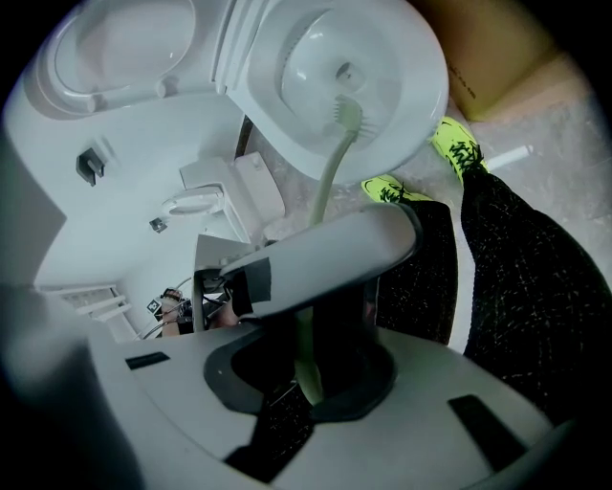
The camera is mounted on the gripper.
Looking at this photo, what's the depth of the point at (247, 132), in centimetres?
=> 99.4 centimetres
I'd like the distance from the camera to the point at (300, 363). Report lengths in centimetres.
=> 8.6 centimetres
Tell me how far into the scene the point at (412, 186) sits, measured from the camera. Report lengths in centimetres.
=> 46.0 centimetres
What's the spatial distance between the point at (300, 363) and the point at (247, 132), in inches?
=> 57.2 inches
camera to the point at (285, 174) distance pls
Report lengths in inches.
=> 39.8 inches
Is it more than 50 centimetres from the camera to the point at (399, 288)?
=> No
